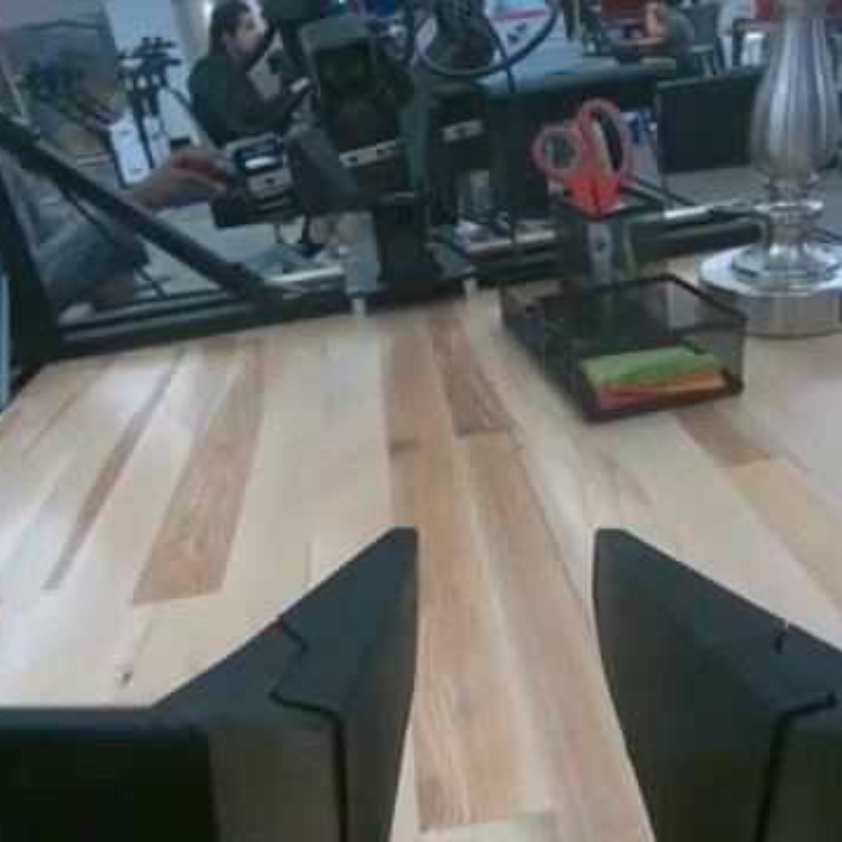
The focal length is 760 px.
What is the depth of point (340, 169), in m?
0.504
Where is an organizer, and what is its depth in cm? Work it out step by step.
Pixel: (632, 342)
Opposite edges: (533, 356), (743, 337)
Size in pixels = √((743 − 533)² + (356 − 337)²) = 211 px
Physical size ≈ 14.7 cm
Depth = focal length × physical size ÷ size in pixels = 760 × 14.7 ÷ 211 = 52.9 cm
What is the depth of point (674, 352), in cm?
48.3
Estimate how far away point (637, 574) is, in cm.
8.8
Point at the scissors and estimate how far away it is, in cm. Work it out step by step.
Pixel: (597, 176)
Opposite edges: (562, 124), (623, 185)
Size in pixels = √((623 − 562)² + (185 − 124)²) = 86 px
Physical size ≈ 6.5 cm
Depth = focal length × physical size ÷ size in pixels = 760 × 6.5 ÷ 86 = 57.4 cm
